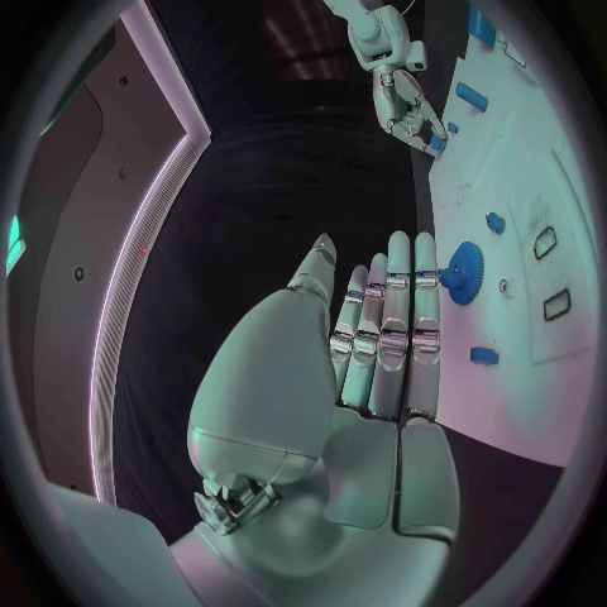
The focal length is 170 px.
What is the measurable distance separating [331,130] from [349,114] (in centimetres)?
20.1

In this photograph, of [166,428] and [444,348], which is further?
[166,428]

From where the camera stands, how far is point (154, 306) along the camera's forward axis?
0.725 meters

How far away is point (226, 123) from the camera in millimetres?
923

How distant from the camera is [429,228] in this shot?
0.887ft

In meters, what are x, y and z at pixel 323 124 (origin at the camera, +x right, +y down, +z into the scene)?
(0.090, -0.835, 0.785)

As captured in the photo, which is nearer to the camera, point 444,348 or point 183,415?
point 444,348

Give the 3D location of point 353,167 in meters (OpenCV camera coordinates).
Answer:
(0.210, -0.502, 0.677)

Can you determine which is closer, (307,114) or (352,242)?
(352,242)

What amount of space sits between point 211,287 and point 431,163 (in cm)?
81.4

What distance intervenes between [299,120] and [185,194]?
2.728ft

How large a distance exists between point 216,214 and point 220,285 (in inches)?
13.23

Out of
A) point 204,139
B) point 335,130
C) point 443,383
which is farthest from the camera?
point 204,139

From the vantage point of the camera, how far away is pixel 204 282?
68.3 centimetres

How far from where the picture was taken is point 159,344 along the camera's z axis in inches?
26.25

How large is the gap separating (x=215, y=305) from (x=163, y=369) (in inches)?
15.98

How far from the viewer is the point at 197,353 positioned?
618 mm

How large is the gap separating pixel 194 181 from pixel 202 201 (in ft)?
0.869

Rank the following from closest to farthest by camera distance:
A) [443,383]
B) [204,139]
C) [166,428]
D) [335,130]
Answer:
[443,383], [166,428], [335,130], [204,139]

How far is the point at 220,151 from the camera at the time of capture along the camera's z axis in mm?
913

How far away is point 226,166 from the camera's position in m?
0.846

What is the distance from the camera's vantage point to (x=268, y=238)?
66.5 cm

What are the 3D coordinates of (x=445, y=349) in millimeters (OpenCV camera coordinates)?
(186, 49, 183)
